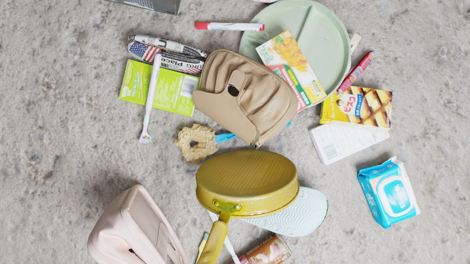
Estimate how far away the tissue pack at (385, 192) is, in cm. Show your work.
Opposite edges: (378, 164), (401, 220)
True size: about 13.1 cm
Size in pixels = sqrt((401 - 378)^2 + (220 - 164)^2) = 61 px
Focal length: about 340 px
Depth = focal length * true size / size in pixels = 340 * 13.1 / 61 = 73.0 cm
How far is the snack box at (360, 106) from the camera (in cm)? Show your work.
Opposite edges: (321, 103), (391, 113)
True size: about 14.9 cm
Size in pixels = sqrt((391 - 321)^2 + (113 - 103)^2) = 71 px
Depth = focal length * true size / size in pixels = 340 * 14.9 / 71 = 71.4 cm
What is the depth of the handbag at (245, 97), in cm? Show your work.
Opposite edges: (205, 60), (291, 119)
True size: about 20.3 cm
Size in pixels = sqrt((291 - 205)^2 + (119 - 60)^2) = 104 px
Depth = focal length * true size / size in pixels = 340 * 20.3 / 104 = 66.4 cm
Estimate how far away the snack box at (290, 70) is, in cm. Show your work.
Opposite edges: (271, 38), (310, 105)
True size: about 15.7 cm
Size in pixels = sqrt((310 - 271)^2 + (105 - 38)^2) = 78 px
Depth = focal length * true size / size in pixels = 340 * 15.7 / 78 = 68.4 cm
